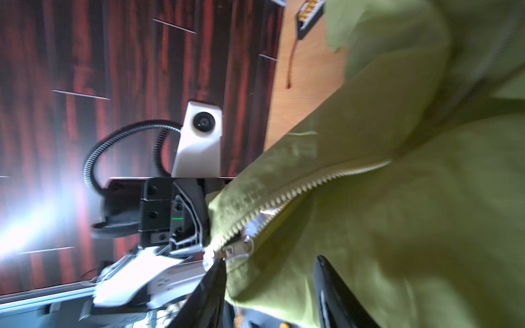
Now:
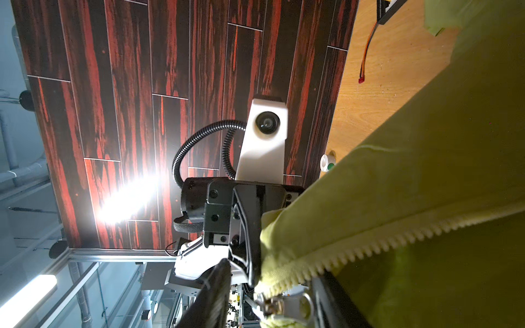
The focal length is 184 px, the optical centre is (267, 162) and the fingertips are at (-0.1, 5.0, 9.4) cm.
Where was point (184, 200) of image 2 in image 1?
[107, 204]
